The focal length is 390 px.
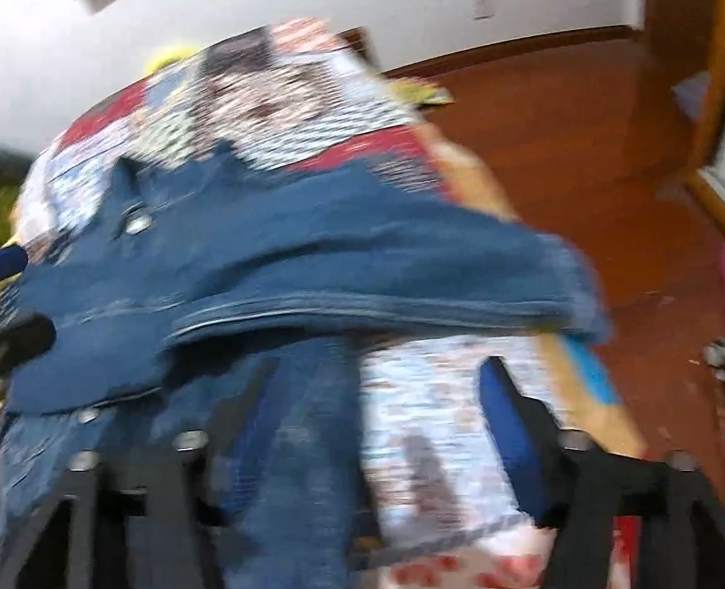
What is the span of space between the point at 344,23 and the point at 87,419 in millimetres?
1482

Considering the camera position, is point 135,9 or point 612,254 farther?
point 135,9

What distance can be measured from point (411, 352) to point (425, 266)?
0.171 ft

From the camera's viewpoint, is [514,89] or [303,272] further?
[514,89]

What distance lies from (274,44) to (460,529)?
2.526ft

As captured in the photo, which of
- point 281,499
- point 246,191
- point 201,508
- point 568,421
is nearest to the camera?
point 201,508

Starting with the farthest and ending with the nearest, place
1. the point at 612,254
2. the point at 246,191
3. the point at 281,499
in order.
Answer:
1. the point at 612,254
2. the point at 246,191
3. the point at 281,499

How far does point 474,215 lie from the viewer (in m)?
0.271

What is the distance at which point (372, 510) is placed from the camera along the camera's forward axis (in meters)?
0.176

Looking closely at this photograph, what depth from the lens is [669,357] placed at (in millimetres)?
607

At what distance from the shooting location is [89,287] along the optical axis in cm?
34.0

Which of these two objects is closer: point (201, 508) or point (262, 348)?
point (201, 508)

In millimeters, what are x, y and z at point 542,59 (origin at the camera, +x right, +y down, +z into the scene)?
(769, -998, 1298)

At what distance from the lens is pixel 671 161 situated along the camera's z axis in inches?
33.12

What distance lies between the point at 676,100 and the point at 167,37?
1.906 m

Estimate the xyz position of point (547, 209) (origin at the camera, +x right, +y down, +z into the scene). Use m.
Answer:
(0.479, -0.218, 0.905)

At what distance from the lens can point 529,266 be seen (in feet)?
0.832

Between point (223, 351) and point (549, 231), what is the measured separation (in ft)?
2.815

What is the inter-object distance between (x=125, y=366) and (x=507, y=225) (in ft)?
1.065

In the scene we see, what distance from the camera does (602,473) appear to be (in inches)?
2.45

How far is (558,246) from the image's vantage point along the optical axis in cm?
27.3

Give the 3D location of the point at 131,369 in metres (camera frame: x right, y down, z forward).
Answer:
(-0.187, 0.063, 0.269)

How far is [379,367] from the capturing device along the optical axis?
0.219 metres
